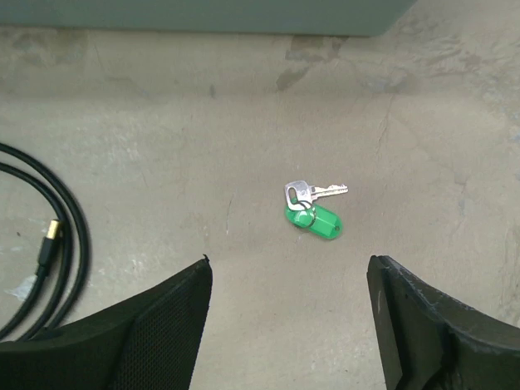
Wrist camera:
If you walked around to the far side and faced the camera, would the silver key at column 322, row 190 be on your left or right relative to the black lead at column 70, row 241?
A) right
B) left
B
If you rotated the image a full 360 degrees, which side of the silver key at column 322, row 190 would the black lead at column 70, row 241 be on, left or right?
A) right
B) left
B
